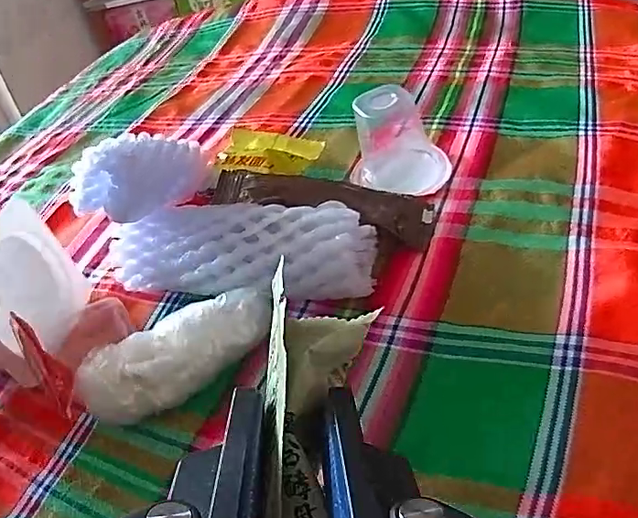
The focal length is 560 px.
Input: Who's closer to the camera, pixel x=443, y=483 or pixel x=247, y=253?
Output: pixel x=443, y=483
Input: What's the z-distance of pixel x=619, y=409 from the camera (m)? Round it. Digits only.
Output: 0.15
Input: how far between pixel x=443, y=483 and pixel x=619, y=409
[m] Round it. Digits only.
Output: 0.06
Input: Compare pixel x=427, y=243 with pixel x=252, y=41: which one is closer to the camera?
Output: pixel x=427, y=243
